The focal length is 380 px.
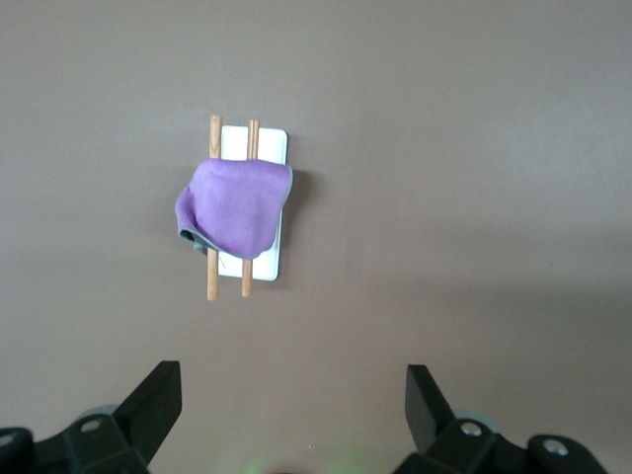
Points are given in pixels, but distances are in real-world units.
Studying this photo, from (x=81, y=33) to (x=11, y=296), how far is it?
1.562 feet

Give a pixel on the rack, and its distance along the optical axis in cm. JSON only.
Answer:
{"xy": [269, 143], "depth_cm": 59.6}

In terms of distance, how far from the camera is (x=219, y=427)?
0.690m

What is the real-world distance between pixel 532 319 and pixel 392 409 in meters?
0.272

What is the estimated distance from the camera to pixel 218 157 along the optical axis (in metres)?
0.488

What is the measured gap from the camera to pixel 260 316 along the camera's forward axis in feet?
2.129

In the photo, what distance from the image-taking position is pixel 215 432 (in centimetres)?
69.2

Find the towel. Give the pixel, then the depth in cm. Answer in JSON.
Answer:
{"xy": [234, 206], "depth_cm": 49.9}

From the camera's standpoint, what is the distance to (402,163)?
586 millimetres

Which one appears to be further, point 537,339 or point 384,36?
point 537,339

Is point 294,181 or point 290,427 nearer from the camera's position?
point 294,181

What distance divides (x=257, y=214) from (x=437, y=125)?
300mm

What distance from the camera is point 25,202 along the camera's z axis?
0.658 metres

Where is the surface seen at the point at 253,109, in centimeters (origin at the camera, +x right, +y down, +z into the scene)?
(-10.3, -20.6, 59.6)

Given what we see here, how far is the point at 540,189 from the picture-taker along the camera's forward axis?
57.1cm

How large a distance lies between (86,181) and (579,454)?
28.72 inches

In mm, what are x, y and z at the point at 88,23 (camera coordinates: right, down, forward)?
(-364, -344, 599)

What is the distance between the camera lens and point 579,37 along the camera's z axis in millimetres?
533

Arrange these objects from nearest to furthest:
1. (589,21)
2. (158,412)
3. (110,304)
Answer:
(158,412)
(589,21)
(110,304)
